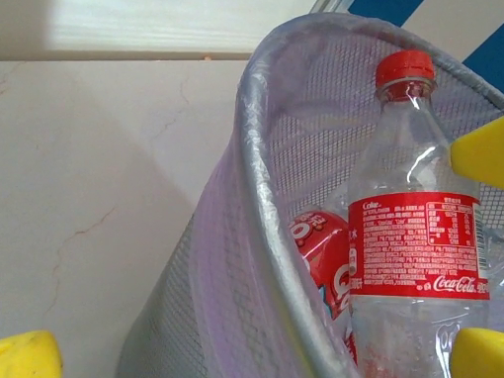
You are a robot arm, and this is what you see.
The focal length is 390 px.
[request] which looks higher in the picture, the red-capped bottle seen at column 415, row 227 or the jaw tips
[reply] The red-capped bottle seen at column 415, row 227
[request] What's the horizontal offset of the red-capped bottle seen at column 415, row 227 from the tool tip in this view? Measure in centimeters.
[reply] Right by 7.1 cm
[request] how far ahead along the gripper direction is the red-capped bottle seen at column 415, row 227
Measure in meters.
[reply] 0.079 m
